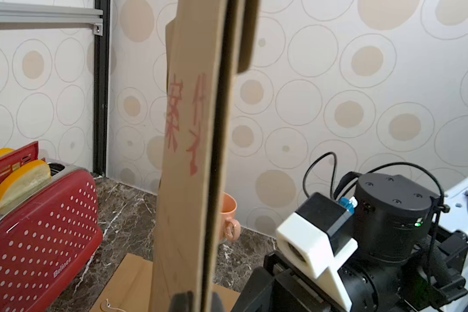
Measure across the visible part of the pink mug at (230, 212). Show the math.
Real span ≈ 9.9 cm
Endpoints: (230, 241), (231, 196)
Span in pixels = sqrt((231 - 230)^2 + (241 - 196)^2) = 45 px
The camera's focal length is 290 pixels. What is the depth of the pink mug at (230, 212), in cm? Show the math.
Depth = focal length * real span / span in pixels = 290 * 9.9 / 45 = 63.8 cm
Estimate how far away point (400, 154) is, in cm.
64.9
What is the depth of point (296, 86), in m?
0.68
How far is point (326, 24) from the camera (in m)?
0.63
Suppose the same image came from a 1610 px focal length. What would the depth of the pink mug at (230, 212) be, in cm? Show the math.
Depth = focal length * real span / span in pixels = 1610 * 9.9 / 45 = 354.2 cm
